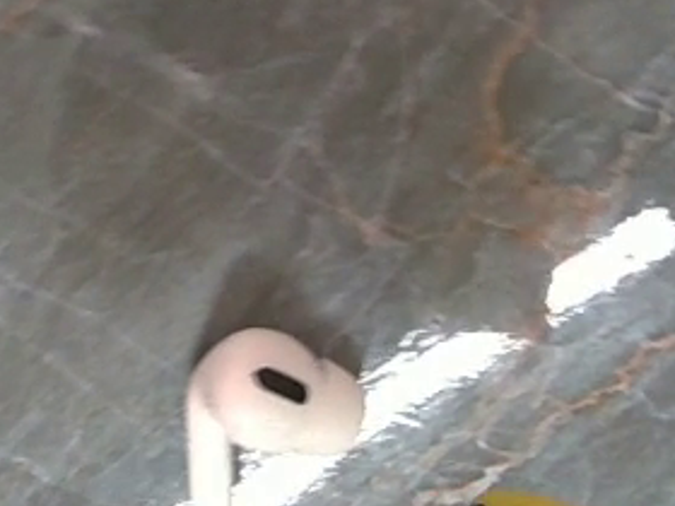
Relative to the camera, the surface at (x=341, y=213) sits at a depth of 12.2 centimeters.
The estimated depth of the surface at (x=143, y=73) from the camera is 11.5 centimeters.
From where the picture was taken, the surface at (x=420, y=499) is about 13.8 centimeters away.
The straight-line distance between the surface at (x=292, y=352) and the surface at (x=341, y=213) is 1.9 centimeters.
Out of the surface at (x=25, y=461) and the surface at (x=671, y=54), the one further from the camera is the surface at (x=25, y=461).
From the surface at (x=25, y=461) to the surface at (x=112, y=244) it is 3.8 centimeters.
